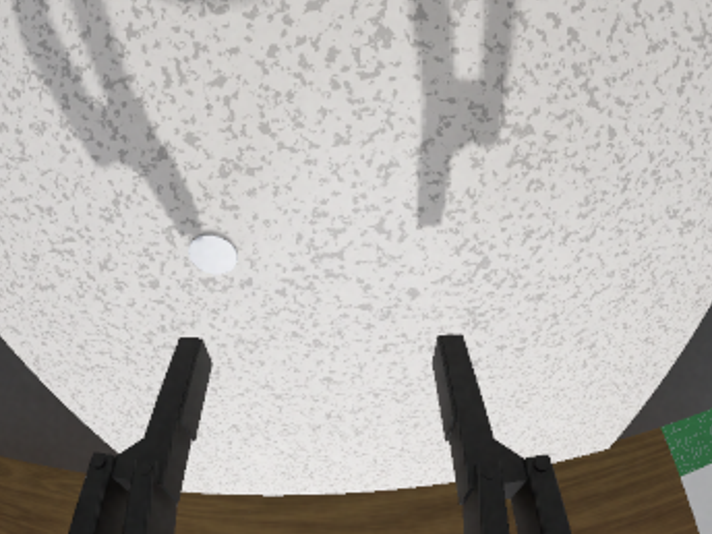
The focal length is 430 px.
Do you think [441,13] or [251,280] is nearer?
[441,13]

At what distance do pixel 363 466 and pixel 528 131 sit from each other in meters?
0.28

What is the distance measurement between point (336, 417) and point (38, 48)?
245mm

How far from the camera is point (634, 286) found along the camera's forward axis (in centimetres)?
19.1

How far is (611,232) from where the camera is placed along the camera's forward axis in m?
0.17

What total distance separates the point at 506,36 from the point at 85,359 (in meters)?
0.26

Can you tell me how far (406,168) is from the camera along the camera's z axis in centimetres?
14.4

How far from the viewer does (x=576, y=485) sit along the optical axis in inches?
20.30

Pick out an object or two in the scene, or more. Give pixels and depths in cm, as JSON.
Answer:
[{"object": "coin", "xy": [214, 253], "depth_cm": 16.2}]

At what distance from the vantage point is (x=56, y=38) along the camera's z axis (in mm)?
101

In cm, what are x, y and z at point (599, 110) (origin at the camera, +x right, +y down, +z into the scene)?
(8.7, -5.5, 12.9)

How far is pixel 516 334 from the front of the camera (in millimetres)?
209

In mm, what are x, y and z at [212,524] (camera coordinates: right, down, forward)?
(-207, 378, 526)

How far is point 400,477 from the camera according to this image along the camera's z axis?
336 mm

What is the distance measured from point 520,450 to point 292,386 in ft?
0.69

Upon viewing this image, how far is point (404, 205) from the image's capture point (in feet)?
0.51
